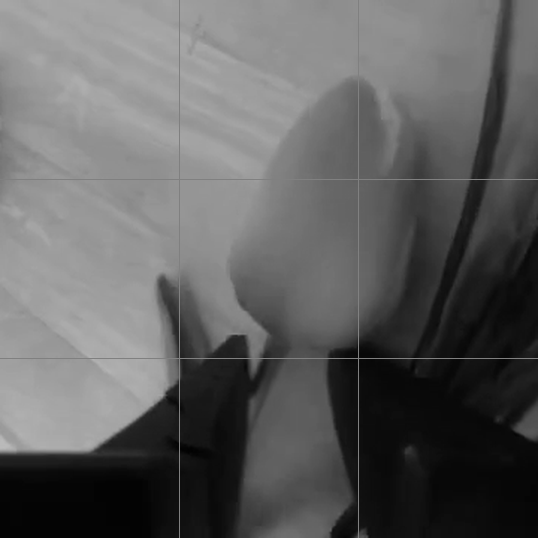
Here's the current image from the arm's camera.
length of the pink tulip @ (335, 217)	0.040 m
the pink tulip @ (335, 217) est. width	0.028 m
